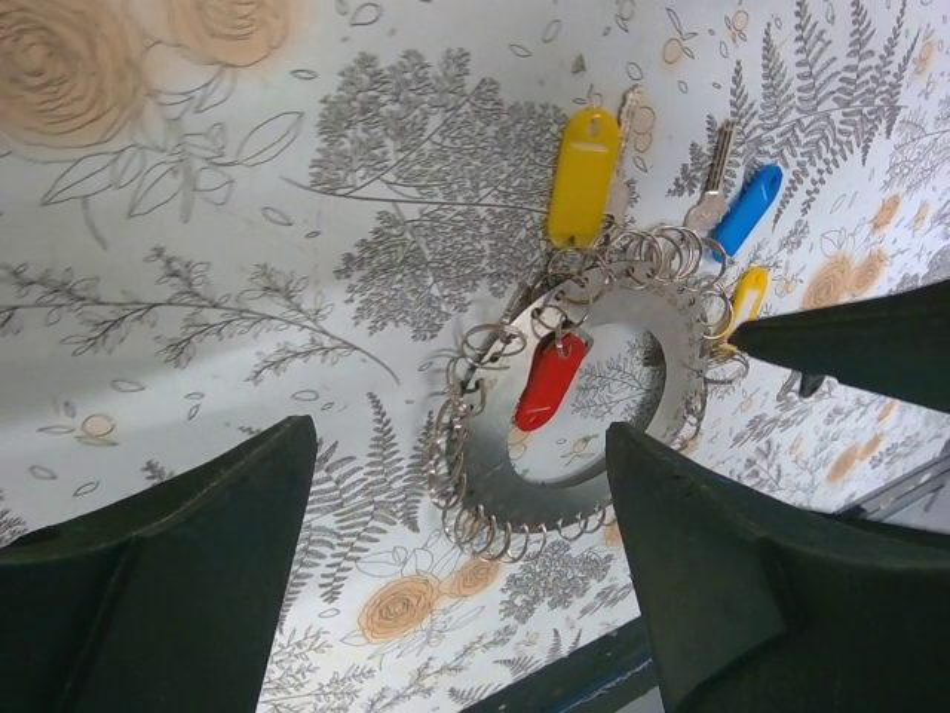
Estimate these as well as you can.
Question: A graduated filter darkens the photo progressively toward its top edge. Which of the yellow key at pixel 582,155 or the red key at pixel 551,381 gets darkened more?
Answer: The yellow key.

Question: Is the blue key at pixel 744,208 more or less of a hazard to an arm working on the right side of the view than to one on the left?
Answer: More.

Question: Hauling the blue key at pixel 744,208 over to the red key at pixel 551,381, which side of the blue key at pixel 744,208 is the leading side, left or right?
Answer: Left.

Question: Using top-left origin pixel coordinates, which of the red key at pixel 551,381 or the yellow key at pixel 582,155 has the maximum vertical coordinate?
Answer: The red key.

